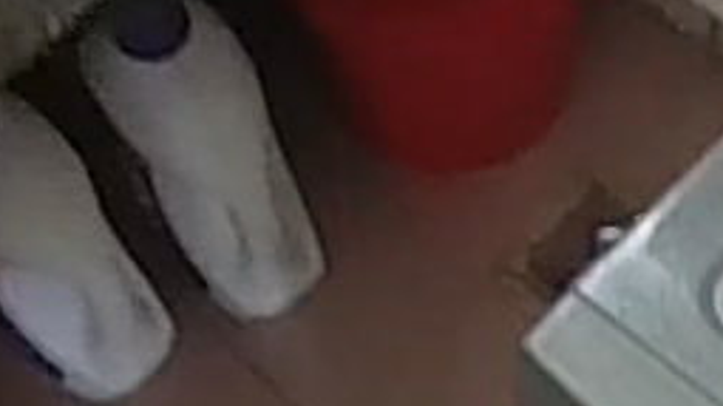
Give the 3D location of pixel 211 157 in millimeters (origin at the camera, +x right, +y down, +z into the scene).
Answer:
(-124, -38, 1439)

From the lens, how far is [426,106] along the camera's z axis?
151.5 centimetres

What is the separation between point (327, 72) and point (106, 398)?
0.342 meters

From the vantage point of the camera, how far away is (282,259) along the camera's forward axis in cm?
149.9

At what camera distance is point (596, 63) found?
1.553 m

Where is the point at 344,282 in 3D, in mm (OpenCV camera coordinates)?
(-15, 71, 1535)

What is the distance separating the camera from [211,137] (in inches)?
56.21

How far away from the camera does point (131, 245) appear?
4.797ft

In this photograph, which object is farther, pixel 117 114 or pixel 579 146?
pixel 579 146

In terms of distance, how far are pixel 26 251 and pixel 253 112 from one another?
0.216 metres

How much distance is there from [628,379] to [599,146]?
102.7 centimetres

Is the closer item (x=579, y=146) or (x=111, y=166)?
(x=111, y=166)

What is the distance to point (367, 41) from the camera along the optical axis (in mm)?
1474

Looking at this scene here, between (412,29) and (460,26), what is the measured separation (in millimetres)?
47

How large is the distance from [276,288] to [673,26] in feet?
1.421

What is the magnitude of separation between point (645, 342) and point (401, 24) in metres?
0.942

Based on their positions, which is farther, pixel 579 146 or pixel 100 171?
pixel 579 146

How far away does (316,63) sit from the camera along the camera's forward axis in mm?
1463

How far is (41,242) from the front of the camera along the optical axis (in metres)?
1.433

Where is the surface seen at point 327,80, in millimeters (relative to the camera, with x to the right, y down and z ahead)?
(-29, -105, 1474)

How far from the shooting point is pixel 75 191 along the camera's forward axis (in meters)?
1.424
